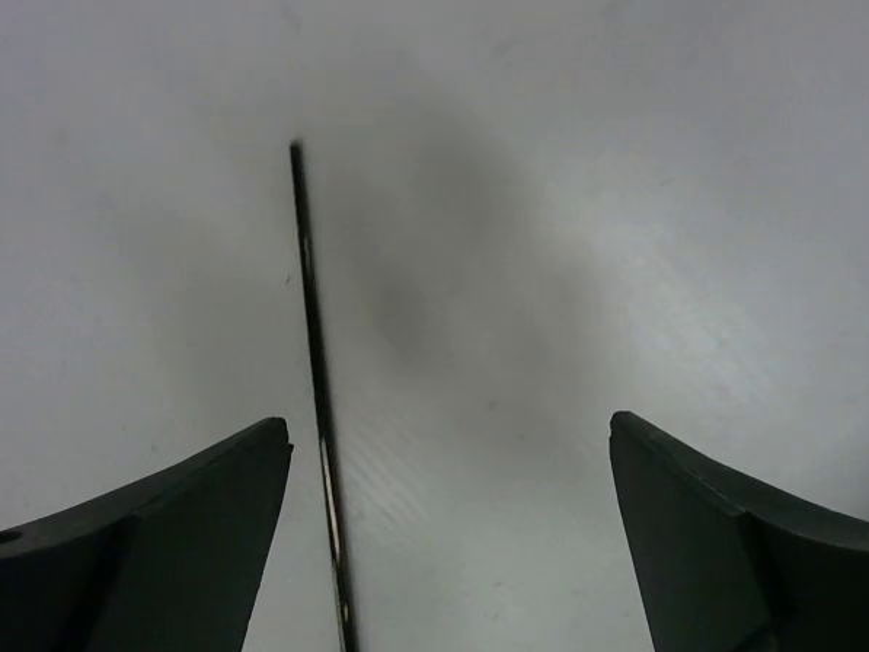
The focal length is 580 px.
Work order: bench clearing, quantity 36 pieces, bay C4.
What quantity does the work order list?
36 pieces
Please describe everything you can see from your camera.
I see a plain pale grey surface with soft shadows, a few small specks and a brighter patch on the right. A slender dark stick runs down the left of centre and out of the bottom of the view. My two dark gripper fingers reach in from the lower left and lower right.
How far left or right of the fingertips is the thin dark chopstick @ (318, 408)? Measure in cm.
4.7 cm left.
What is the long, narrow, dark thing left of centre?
It looks like a thin, straight, slightly shiny stick or rod, though I can't tell exactly what it is for.
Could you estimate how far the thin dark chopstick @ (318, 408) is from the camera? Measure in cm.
20.1 cm or so.
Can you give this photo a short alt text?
A thin dark stick lies on a pale grey surface, with two dark gripper fingers at the bottom corners.
